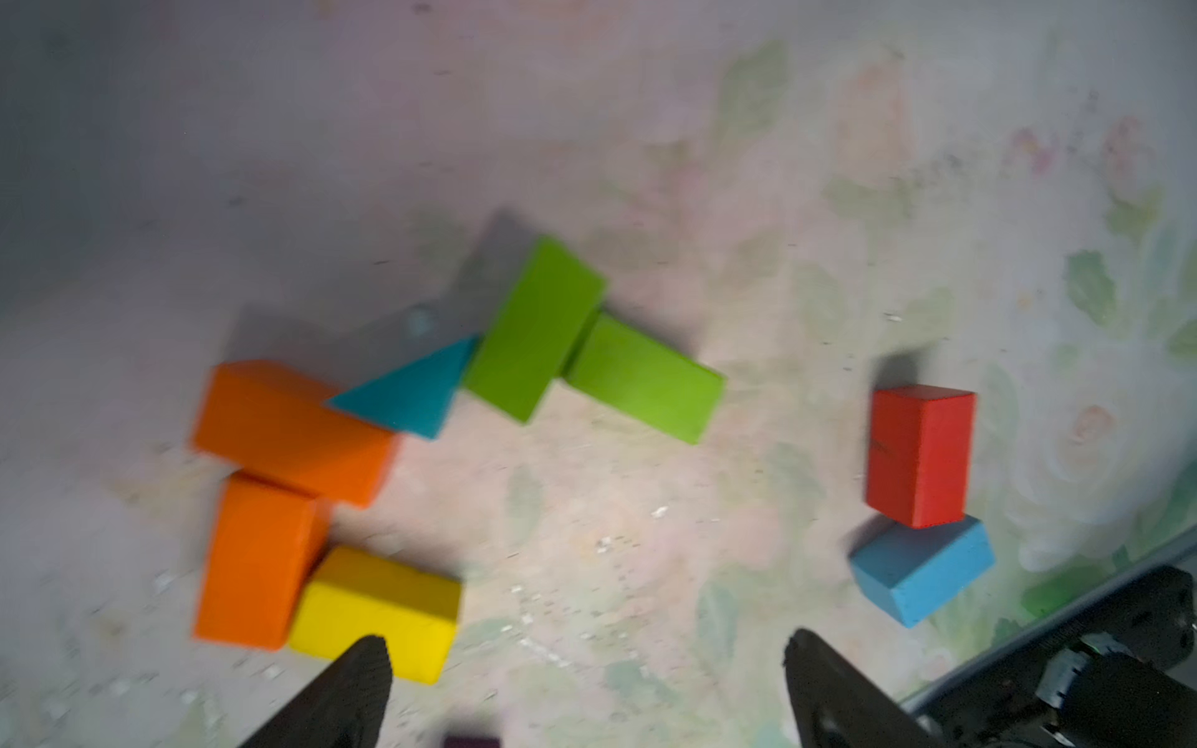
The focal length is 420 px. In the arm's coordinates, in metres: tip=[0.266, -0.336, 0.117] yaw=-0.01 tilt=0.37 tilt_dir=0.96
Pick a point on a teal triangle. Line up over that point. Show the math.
Teal triangle: pixel (405, 401)
Spot straight below the gripper: (543, 471)
Error right in the picture ≈ -0.050 m
Error up in the picture ≈ 0.037 m
Picture right, in the arm's axes = (cos(yaw), sin(yaw)) = (cos(-0.01), sin(-0.01)) = (1.000, -0.010)
Picture up, in the arm's axes = (-sin(yaw), cos(yaw)) = (0.010, 1.000)
Move = error right × picture right + error up × picture up = -0.050 × (1.000, -0.010) + 0.037 × (0.010, 1.000) = (-0.050, 0.037) m
New position = tip + move = (0.266, -0.336) + (-0.050, 0.037) = (0.216, -0.299) m
Distance to move = √((-0.050)² + 0.037²) = 0.062 m
Lined up before the move (within 0.02 m)? 0.062 ≥ 0.02, so no
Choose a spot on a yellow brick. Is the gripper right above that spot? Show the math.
Yellow brick: pixel (363, 593)
Spot straight below the gripper: (543, 471)
Error right in the picture ≈ -0.071 m
Error up in the picture ≈ -0.032 m
Picture right, in the arm's axes = (cos(yaw), sin(yaw)) = (cos(-0.01), sin(-0.01)) = (1.000, -0.010)
Picture up, in the arm's axes = (-sin(yaw), cos(yaw)) = (0.010, 1.000)
Move = error right × picture right + error up × picture up = -0.071 × (1.000, -0.010) + (-0.032) × (0.010, 1.000) = (-0.071, -0.031) m
New position = tip + move = (0.266, -0.336) + (-0.071, -0.031) = (0.195, -0.367) m
Distance to move = √((-0.071)² + (-0.031)²) = 0.077 m
Lined up (within 0.02 m)? 0.077 ≥ 0.02, so no
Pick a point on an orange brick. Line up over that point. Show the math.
Orange brick: pixel (268, 424)
Spot straight below the gripper: (543, 471)
Error right in the picture ≈ -0.093 m
Error up in the picture ≈ 0.032 m
Picture right, in the arm's axes = (cos(yaw), sin(yaw)) = (cos(-0.01), sin(-0.01)) = (1.000, -0.010)
Picture up, in the arm's axes = (-sin(yaw), cos(yaw)) = (0.010, 1.000)
Move = error right × picture right + error up × picture up = -0.093 × (1.000, -0.010) + 0.032 × (0.010, 1.000) = (-0.093, 0.033) m
New position = tip + move = (0.266, -0.336) + (-0.093, 0.033) = (0.173, -0.303) m
Distance to move = √((-0.093)² + 0.033²) = 0.099 m
Lined up before the move (within 0.02 m)? 0.099 ≥ 0.02, so no
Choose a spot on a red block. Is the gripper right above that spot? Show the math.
Red block: pixel (920, 437)
Spot straight below the gripper: (543, 471)
Error right in the picture ≈ 0.169 m
Error up in the picture ≈ 0.013 m
Picture right, in the arm's axes = (cos(yaw), sin(yaw)) = (cos(-0.01), sin(-0.01)) = (1.000, -0.010)
Picture up, in the arm's axes = (-sin(yaw), cos(yaw)) = (0.010, 1.000)
Move = error right × picture right + error up × picture up = 0.169 × (1.000, -0.010) + 0.013 × (0.010, 1.000) = (0.169, 0.011) m
New position = tip + move = (0.266, -0.336) + (0.169, 0.011) = (0.435, -0.325) m
Distance to move = √(0.169² + 0.011²) = 0.169 m
Lined up (within 0.02 m)? 0.169 ≥ 0.02, so no
